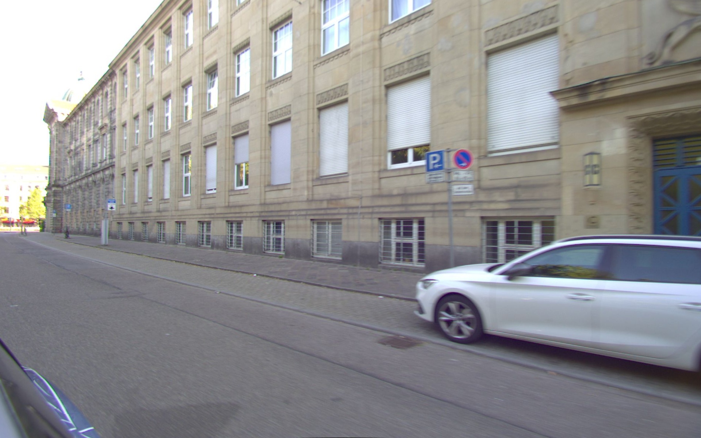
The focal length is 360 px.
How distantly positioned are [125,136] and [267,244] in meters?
24.4

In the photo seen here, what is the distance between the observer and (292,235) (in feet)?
47.1

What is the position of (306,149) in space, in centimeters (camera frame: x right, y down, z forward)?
(-150, -259, 1408)

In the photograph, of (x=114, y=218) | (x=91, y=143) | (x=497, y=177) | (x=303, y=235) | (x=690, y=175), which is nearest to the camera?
(x=690, y=175)

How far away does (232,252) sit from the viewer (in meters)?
17.7

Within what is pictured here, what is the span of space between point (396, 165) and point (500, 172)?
3.39 metres

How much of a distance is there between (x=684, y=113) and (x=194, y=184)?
20725 millimetres

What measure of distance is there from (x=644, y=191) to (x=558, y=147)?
74.9 inches

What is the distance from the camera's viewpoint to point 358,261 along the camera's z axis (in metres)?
11.9

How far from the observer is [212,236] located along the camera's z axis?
754 inches

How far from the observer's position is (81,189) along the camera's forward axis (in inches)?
1758

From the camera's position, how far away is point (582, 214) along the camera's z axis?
7.52m

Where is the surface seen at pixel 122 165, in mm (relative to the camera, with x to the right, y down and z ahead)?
(-19579, -4484, 32025)

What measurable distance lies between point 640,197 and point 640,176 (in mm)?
398

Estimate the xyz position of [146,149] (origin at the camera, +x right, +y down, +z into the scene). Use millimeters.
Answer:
(-15001, -5051, 27556)

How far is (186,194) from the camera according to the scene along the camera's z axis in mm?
23357

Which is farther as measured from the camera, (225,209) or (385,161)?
(225,209)

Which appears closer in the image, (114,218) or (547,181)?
(547,181)

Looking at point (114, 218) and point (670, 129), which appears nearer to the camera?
point (670, 129)

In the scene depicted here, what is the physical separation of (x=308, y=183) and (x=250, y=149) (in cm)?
447

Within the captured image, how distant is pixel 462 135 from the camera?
376 inches

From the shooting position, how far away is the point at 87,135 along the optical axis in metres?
42.8

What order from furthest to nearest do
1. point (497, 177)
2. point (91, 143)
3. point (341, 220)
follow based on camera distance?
point (91, 143)
point (341, 220)
point (497, 177)
